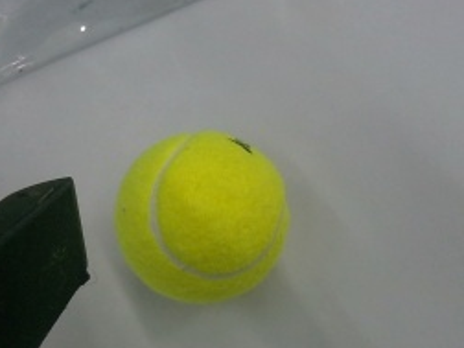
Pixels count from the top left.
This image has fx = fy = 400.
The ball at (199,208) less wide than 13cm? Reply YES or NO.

YES.

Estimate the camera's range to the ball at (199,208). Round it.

13cm.

